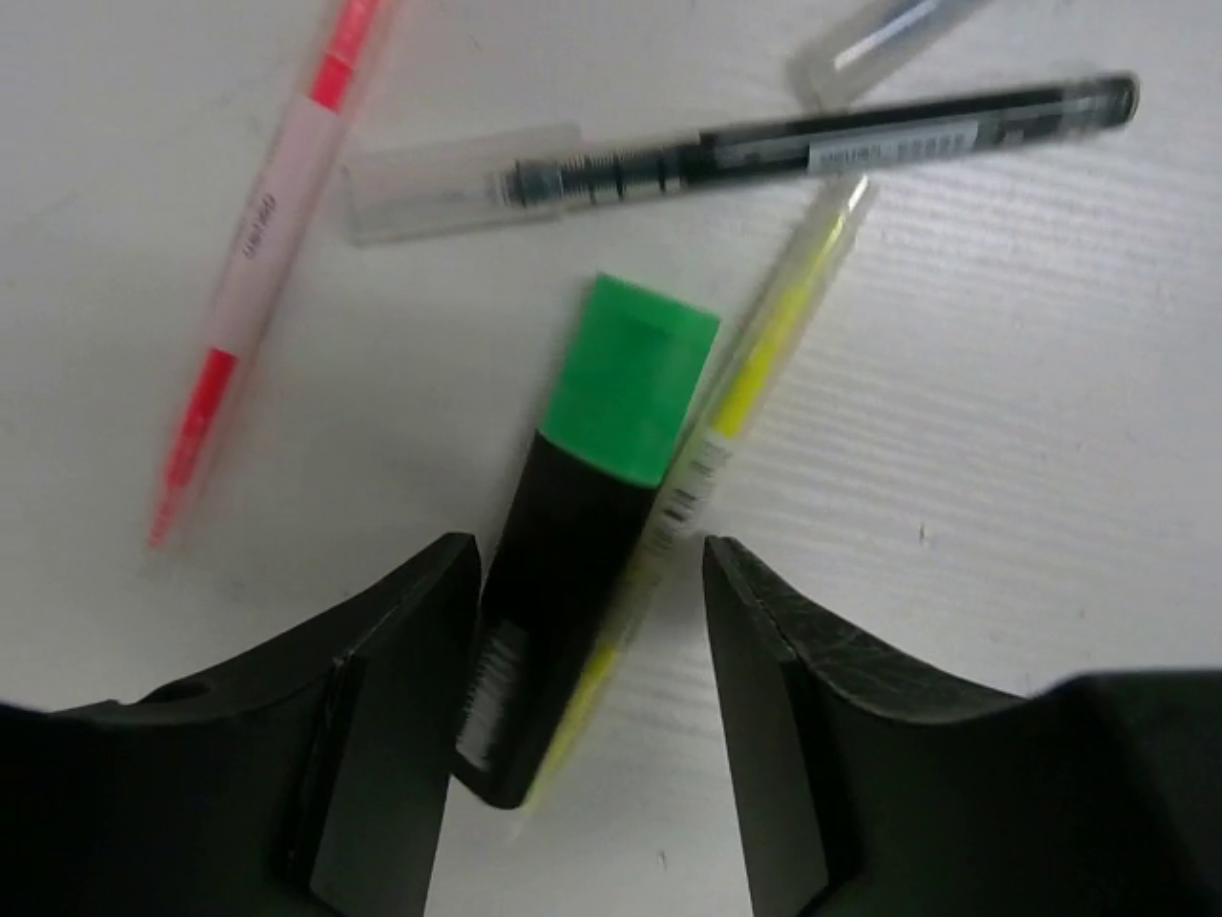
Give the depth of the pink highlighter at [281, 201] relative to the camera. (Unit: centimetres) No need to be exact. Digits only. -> 14
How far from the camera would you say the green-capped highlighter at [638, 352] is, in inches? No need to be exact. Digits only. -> 5
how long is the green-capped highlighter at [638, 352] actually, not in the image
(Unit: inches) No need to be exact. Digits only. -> 4
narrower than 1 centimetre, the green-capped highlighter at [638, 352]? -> no
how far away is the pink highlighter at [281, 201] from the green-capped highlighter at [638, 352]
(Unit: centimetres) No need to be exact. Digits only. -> 7
